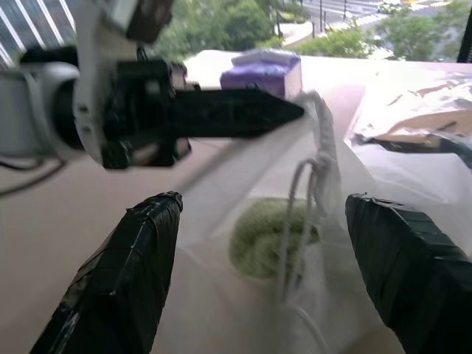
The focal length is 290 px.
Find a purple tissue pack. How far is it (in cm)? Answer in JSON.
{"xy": [271, 70], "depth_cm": 46.4}
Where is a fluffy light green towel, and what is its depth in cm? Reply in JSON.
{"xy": [254, 236], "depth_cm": 22.1}
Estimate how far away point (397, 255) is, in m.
0.070
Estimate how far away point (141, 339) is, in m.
0.065
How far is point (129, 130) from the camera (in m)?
0.161
